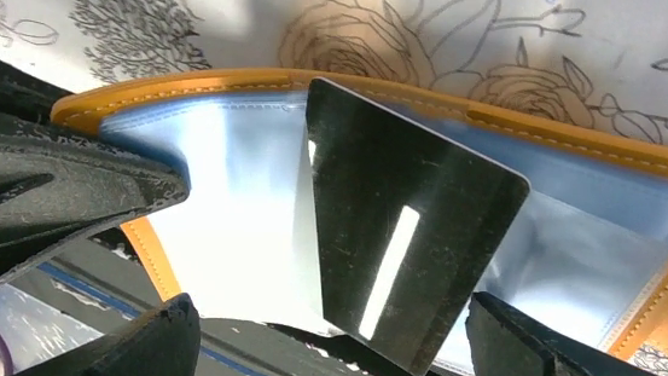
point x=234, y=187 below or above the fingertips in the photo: Above
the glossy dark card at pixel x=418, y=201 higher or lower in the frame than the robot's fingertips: Higher
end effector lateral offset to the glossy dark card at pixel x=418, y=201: Right: 1.9 centimeters
